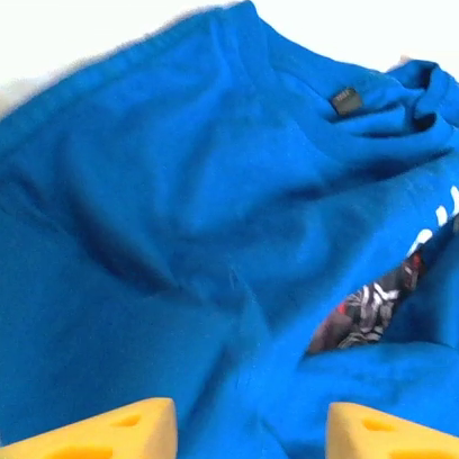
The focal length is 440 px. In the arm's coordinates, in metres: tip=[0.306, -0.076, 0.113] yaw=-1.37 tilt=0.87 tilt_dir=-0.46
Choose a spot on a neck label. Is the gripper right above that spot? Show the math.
Neck label: at (345, 100)
Where the gripper would land: (128, 393)
Offset right in the picture ≈ 0.128 m
Offset up in the picture ≈ 0.161 m
Picture right, in the arm's axes = (cos(yaw), sin(yaw)) = (cos(-1.37), sin(-1.37)) = (0.199, -0.980)
Picture up, in the arm's axes = (-sin(yaw), cos(yaw)) = (0.980, 0.199)
Move = offset right · picture right + offset up · picture up = 0.128 · (0.199, -0.980) + 0.161 · (0.980, 0.199) = (0.183, -0.093) m
Target = tip + move = (0.306, -0.076) + (0.183, -0.093) = (0.489, -0.169) m
Length of the move = √(0.183² + (-0.093)²) = 0.205 m
Lined up (within 0.02 m)? 0.205 ≥ 0.02, so no
